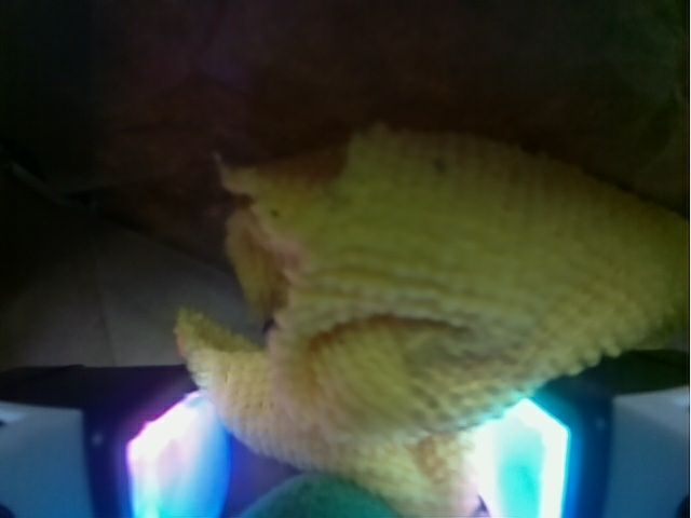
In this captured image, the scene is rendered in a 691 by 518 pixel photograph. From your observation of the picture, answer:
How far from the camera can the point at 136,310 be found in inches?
2.89

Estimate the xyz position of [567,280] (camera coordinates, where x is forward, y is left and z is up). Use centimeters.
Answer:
(4.9, -3.4, -0.2)

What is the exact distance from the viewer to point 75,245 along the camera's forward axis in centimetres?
7.5

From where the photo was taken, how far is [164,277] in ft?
0.250

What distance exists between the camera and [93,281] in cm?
7.4

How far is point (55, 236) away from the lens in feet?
0.243

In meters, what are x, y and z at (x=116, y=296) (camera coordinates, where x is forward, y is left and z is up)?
(0.074, 0.045, -0.007)

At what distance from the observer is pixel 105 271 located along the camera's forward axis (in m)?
0.075

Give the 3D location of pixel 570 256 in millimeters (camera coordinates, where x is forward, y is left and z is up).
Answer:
(49, -34, 1)

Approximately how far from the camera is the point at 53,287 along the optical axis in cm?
7.2

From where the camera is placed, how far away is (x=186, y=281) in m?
0.077

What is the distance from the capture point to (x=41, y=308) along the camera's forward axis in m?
0.070
